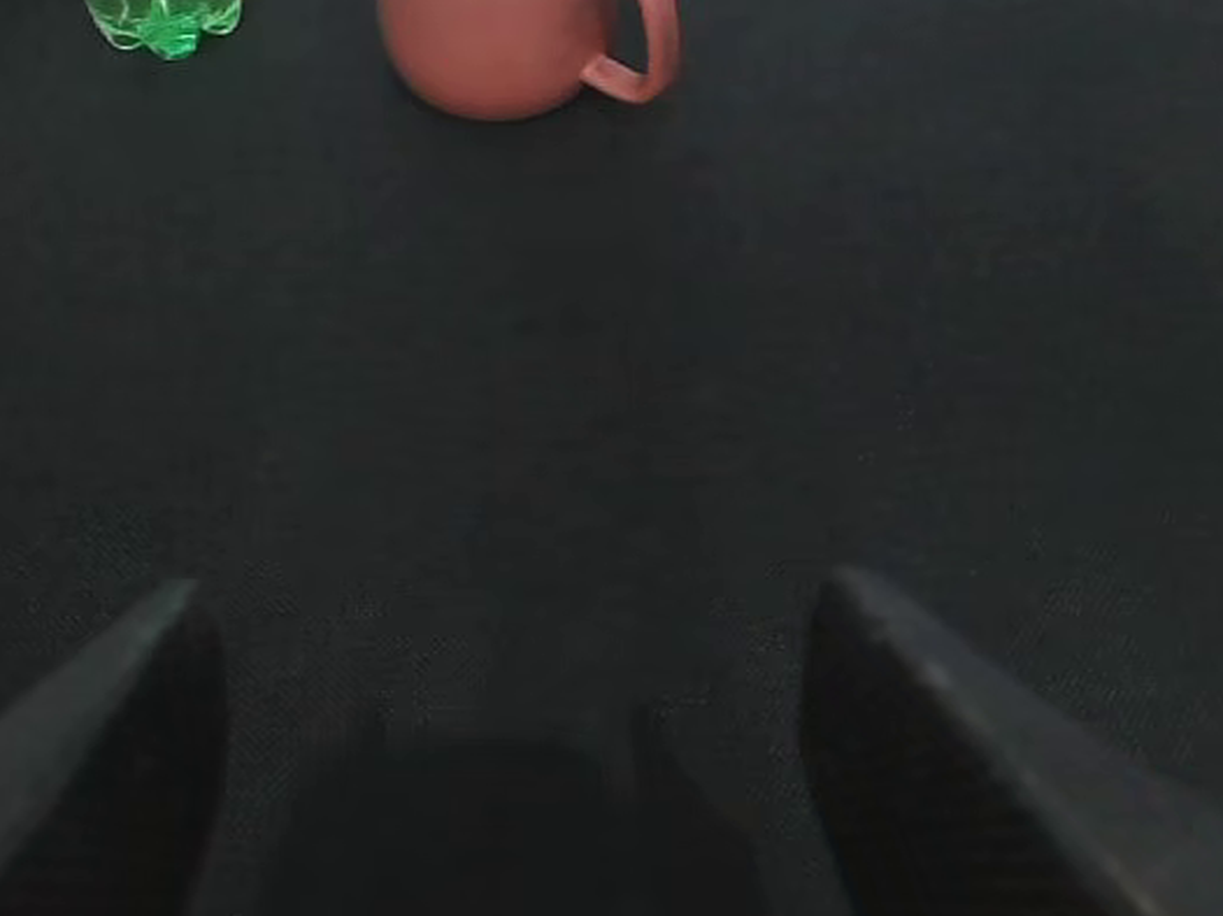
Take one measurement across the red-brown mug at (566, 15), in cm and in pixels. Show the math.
Actual size ≈ 9.1 cm
Edges: (377, 15), (677, 15)
Size in the image = 677 - 377 = 300 px
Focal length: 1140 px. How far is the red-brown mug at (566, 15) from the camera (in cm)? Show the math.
Depth = focal length · actual size / size in the image = 1140 · 9.1 / 300 = 34.6 cm
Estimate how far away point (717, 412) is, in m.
0.28
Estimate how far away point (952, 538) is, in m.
0.26
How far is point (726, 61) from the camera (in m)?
0.36
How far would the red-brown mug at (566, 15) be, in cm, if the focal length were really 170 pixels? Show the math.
Depth = focal length · actual size / size in the image = 170 · 9.1 / 300 = 5.2 cm
